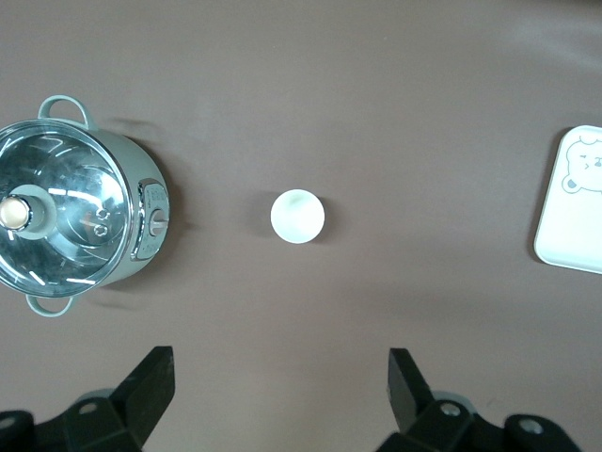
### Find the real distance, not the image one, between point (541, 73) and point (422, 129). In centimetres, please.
19.9 centimetres.

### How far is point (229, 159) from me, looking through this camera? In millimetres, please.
605 millimetres.

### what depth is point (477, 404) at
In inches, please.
24.4 inches.

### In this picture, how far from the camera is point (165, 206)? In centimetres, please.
55.3 centimetres.

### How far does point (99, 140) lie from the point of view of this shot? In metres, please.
0.486 metres.

